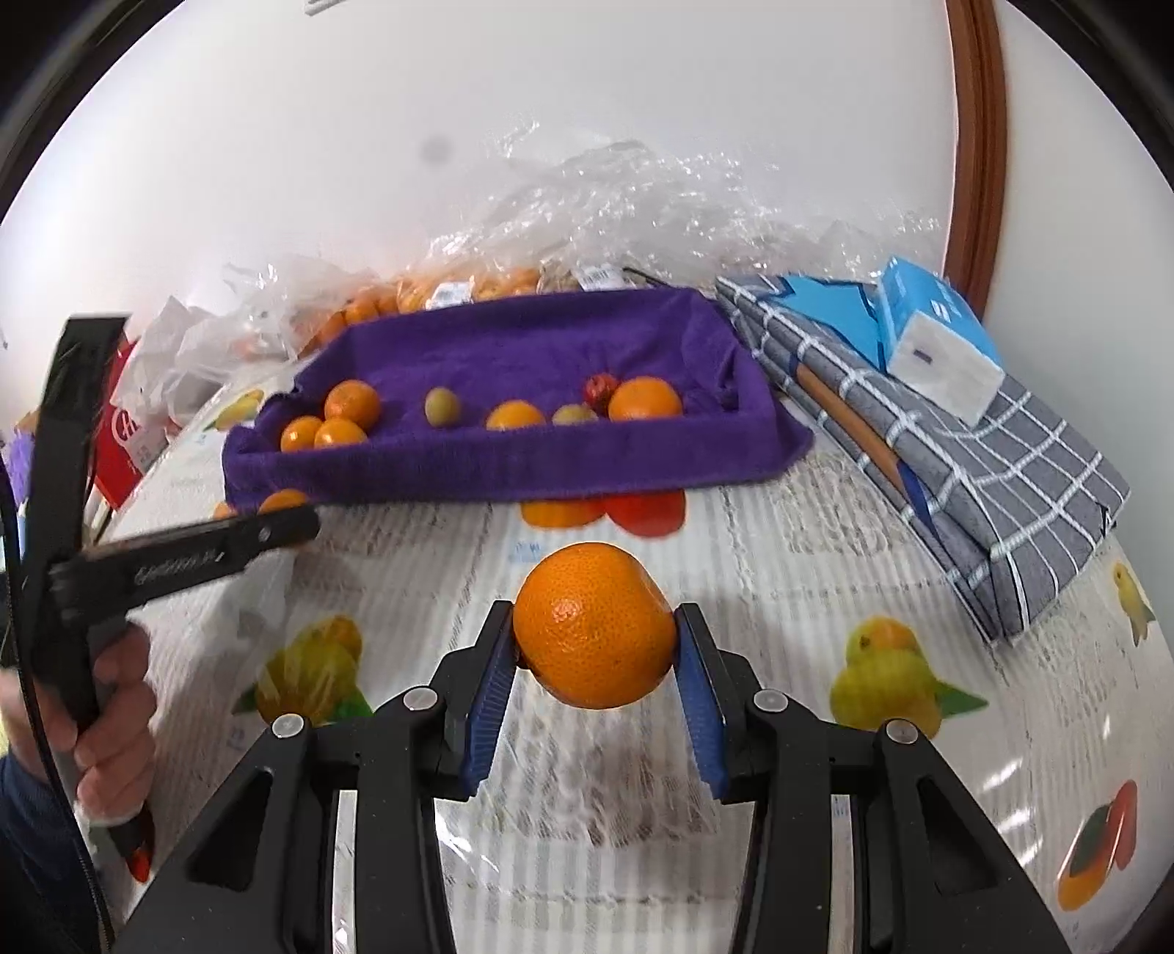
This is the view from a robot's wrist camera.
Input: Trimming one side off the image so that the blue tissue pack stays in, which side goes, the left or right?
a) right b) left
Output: b)
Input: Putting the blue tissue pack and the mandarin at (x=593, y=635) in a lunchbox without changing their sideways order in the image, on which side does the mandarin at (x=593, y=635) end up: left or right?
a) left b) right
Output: a)
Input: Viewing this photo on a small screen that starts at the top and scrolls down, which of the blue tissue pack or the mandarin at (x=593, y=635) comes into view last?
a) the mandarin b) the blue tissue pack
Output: a)
